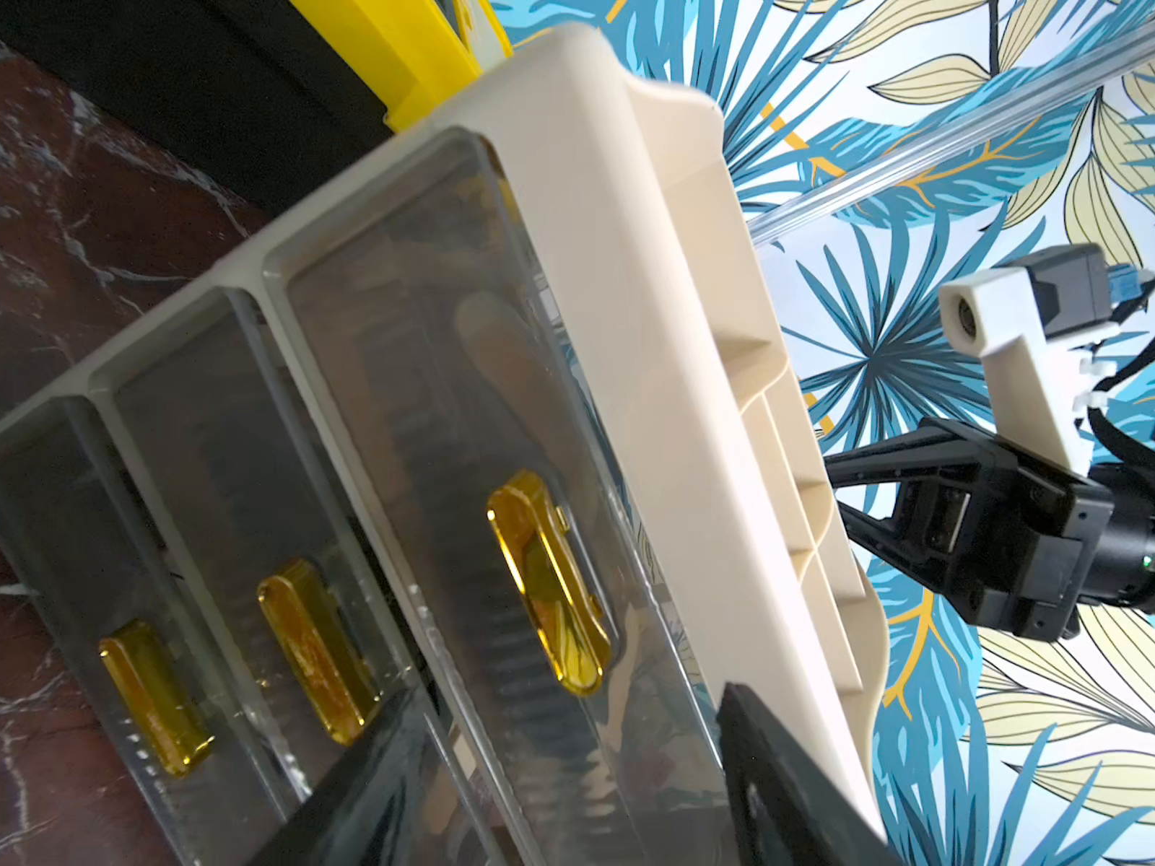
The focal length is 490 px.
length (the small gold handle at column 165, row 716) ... 1.9 in
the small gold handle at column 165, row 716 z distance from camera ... 6.0 in
